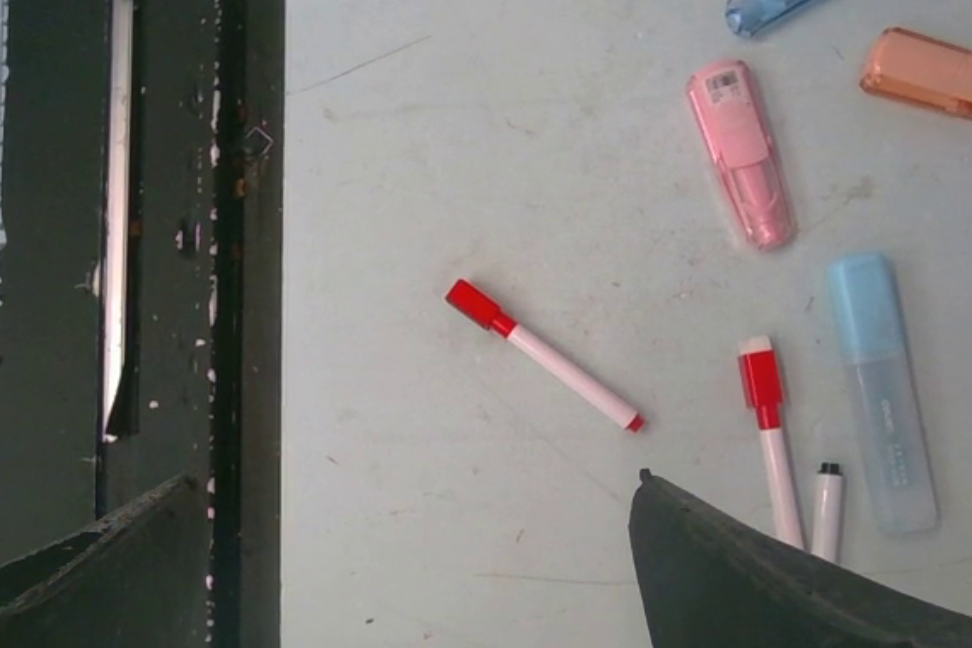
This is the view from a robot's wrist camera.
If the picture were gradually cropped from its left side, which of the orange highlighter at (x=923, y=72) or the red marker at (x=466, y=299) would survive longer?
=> the orange highlighter
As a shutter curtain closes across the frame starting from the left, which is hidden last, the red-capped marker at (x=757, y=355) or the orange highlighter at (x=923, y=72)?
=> the orange highlighter
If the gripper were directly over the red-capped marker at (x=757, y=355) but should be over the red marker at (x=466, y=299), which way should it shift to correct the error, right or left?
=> left
